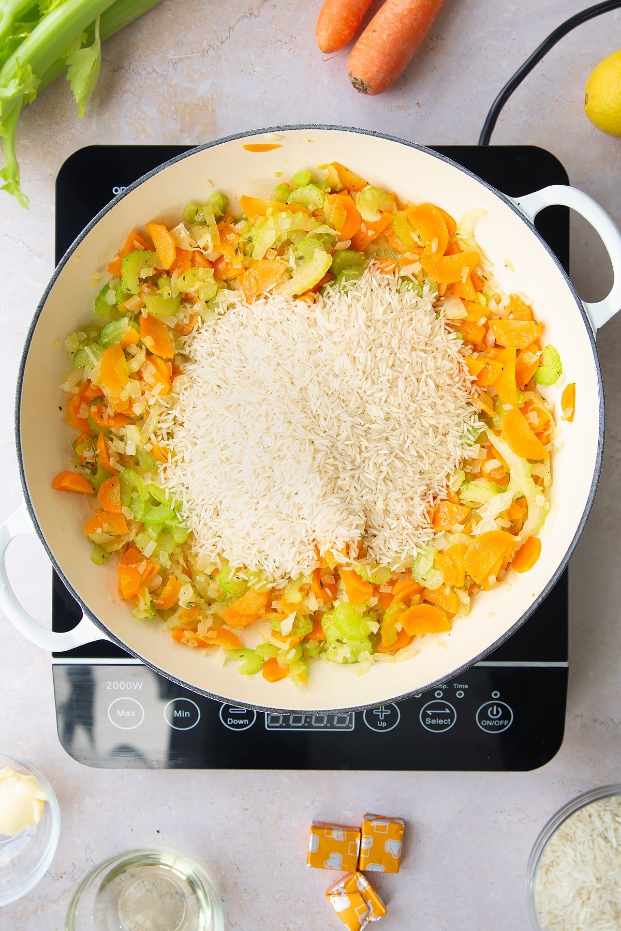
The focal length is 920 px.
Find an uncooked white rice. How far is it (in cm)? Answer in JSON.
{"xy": [316, 428], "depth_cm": 49.3}
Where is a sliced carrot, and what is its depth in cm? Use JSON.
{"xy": [507, 377], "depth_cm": 49.8}
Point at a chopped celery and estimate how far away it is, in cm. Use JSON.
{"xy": [522, 485], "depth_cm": 49.3}
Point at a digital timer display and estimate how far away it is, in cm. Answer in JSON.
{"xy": [309, 721], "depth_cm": 53.3}
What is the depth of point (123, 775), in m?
0.553
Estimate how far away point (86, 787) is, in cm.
55.3
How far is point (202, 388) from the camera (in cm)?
50.3
